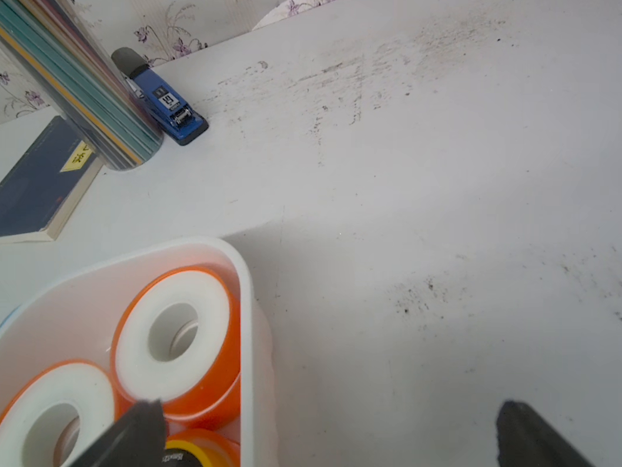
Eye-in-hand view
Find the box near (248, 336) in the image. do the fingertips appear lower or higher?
lower
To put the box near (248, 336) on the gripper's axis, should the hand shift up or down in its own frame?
down
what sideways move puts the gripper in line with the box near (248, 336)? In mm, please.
35 mm left
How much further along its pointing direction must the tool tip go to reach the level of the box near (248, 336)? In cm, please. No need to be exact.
8 cm
